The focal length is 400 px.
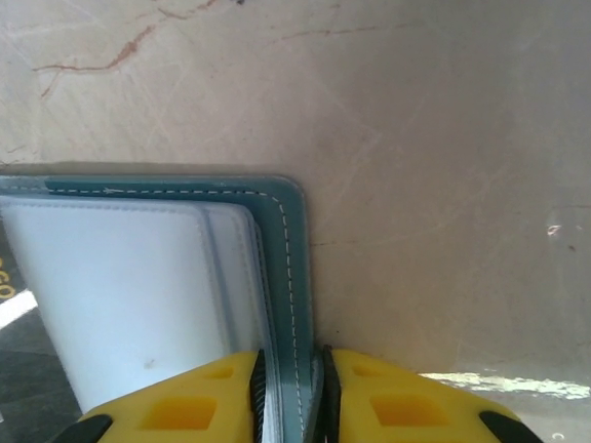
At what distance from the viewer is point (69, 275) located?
9.7 cm

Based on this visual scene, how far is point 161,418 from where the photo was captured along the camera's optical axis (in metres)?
0.068

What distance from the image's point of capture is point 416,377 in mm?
74

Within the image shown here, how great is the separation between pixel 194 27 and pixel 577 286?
0.081 m

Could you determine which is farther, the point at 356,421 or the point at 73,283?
the point at 73,283

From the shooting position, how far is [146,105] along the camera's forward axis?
78 millimetres

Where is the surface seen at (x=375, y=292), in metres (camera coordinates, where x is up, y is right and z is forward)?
(-0.015, 0.016, 0.083)

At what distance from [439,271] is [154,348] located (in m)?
0.070

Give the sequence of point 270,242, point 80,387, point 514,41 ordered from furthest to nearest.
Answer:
1. point 80,387
2. point 270,242
3. point 514,41

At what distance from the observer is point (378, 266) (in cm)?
8.0

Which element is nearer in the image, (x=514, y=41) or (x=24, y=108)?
(x=514, y=41)

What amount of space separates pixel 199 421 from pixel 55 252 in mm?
55

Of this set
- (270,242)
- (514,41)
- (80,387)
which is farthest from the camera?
(80,387)

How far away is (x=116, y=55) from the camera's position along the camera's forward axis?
75mm

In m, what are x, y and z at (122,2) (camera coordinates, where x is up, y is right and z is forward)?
(0.039, -0.031, 0.070)

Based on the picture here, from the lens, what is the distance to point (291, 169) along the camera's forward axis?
7.6cm

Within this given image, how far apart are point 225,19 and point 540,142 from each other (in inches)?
2.15

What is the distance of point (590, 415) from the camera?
8.3cm

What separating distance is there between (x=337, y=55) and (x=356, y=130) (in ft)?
0.042

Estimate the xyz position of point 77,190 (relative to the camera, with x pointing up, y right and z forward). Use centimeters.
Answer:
(0.7, -4.9, 8.8)

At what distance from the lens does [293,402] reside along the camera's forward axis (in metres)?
0.098

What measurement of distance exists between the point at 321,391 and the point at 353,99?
56 millimetres

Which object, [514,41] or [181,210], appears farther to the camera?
[181,210]
